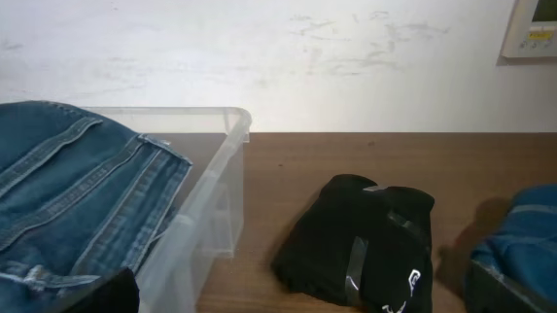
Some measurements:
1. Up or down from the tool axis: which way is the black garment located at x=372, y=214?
down
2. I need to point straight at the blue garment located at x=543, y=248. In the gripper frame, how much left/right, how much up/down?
21.8 cm to the right, 10.1 cm down
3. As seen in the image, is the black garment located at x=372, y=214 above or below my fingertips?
above
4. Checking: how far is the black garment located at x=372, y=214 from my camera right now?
31.0 cm
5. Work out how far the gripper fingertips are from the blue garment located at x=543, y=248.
28.1 cm
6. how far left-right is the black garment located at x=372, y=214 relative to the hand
8.3 cm to the right
